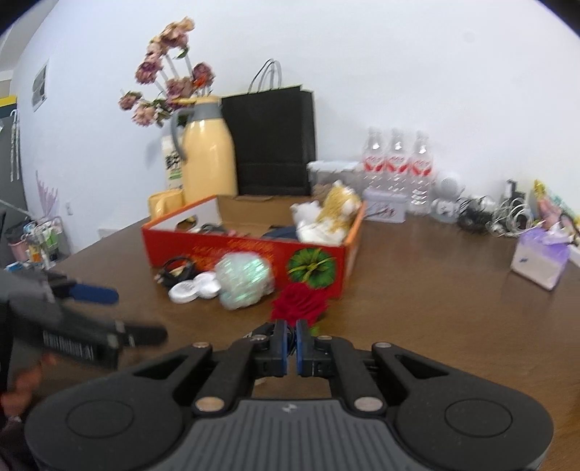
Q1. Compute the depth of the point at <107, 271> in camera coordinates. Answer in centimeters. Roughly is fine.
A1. Around 41 cm.

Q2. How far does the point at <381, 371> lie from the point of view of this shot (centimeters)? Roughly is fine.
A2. Around 8 cm.

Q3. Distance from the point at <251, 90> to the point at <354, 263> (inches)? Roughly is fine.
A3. Around 25 in.

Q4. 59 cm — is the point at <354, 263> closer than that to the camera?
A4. Yes.

